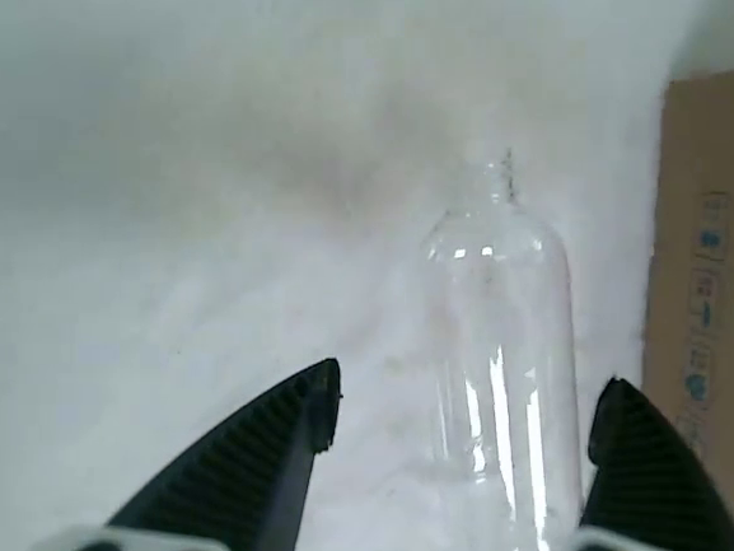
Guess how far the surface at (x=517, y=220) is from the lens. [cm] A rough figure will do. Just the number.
18
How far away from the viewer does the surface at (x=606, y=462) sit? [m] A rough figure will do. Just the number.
0.09
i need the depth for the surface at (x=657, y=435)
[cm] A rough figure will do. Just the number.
10
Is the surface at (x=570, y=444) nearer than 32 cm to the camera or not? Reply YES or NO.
YES
